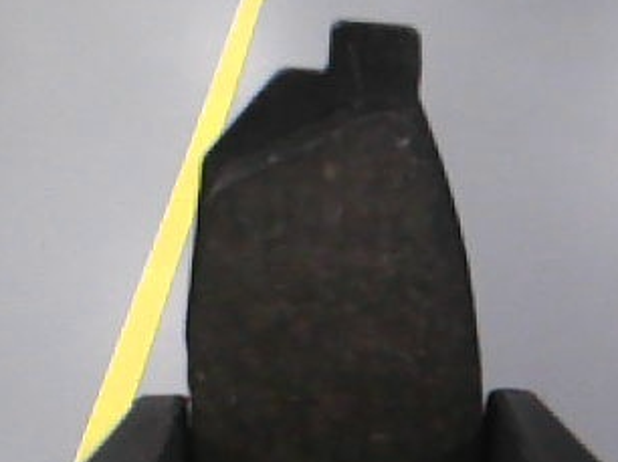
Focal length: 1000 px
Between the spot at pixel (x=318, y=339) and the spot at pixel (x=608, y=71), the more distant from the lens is the spot at pixel (x=608, y=71).
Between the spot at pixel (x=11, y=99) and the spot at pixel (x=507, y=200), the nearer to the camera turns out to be the spot at pixel (x=507, y=200).
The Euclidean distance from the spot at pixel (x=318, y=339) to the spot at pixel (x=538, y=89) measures 2.0 m.
